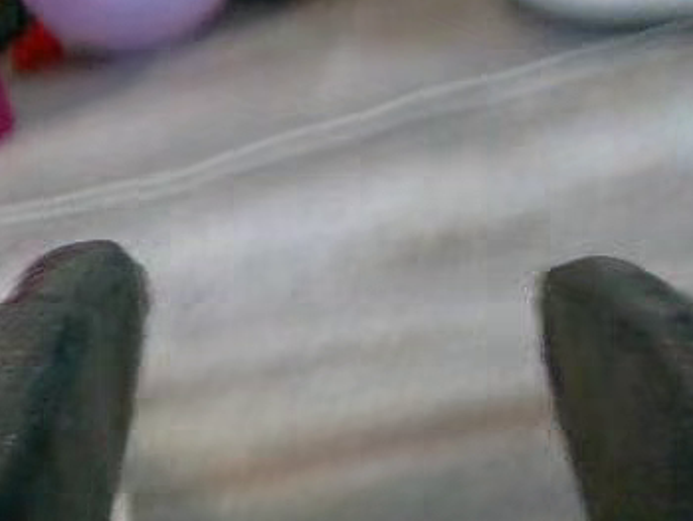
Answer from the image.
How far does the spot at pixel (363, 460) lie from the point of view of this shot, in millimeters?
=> ~178 millimeters
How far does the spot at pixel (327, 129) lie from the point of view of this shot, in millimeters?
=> ~327 millimeters
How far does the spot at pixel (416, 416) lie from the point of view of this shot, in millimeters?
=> ~188 millimeters
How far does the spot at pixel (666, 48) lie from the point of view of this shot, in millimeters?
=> ~326 millimeters
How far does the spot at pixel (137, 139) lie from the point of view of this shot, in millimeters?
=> ~354 millimeters
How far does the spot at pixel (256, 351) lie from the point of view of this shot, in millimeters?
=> ~220 millimeters
